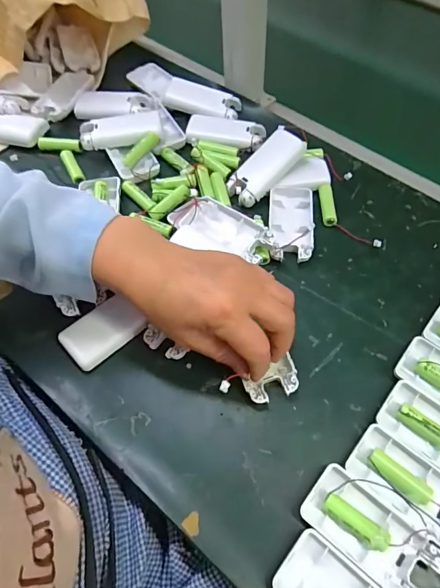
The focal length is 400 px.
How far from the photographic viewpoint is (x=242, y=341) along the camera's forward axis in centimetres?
27.6

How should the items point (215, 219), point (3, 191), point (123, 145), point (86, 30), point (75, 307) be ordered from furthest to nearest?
1. point (86, 30)
2. point (123, 145)
3. point (215, 219)
4. point (75, 307)
5. point (3, 191)

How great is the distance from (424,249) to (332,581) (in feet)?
1.009

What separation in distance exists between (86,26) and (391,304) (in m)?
0.553

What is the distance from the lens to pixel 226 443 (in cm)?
32.0

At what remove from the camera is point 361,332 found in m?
0.358

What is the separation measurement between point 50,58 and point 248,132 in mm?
284

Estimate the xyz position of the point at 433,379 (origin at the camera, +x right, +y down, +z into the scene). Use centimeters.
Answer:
(17.9, 7.2, 32.0)

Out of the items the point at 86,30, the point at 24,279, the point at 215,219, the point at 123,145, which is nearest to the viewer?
the point at 24,279

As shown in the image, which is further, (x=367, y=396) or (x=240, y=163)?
(x=240, y=163)

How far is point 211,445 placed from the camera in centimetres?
32.0

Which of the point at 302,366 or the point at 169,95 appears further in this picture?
the point at 169,95

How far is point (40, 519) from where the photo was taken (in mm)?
256

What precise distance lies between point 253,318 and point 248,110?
33.7cm

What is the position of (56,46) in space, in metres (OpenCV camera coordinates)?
(-0.213, -0.325, 0.555)

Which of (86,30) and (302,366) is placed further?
(86,30)

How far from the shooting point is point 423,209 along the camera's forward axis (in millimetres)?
423

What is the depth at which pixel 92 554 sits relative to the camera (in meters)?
0.300

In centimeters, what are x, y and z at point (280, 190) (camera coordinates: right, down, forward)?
(6.8, -11.3, 43.9)

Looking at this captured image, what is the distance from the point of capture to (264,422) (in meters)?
0.325

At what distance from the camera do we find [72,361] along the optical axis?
0.358 metres

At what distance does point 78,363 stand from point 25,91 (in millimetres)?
394

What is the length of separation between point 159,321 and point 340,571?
214 millimetres
